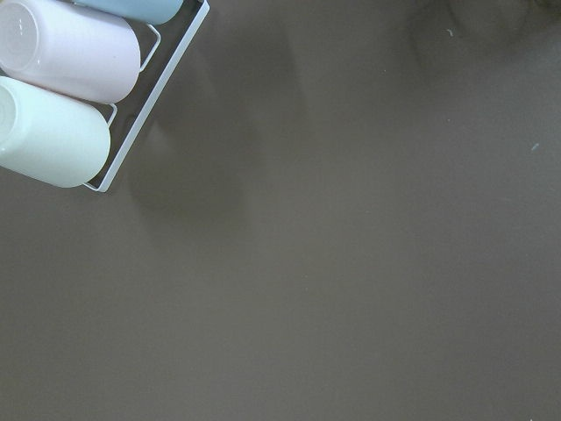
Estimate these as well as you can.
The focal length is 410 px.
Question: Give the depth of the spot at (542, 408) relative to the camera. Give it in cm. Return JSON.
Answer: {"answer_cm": 36.2}

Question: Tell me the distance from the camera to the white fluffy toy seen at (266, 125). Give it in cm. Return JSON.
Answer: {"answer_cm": null}

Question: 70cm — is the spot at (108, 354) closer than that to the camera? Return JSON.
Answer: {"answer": true}

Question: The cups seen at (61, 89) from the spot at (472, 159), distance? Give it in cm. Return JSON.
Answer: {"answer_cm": 35.6}

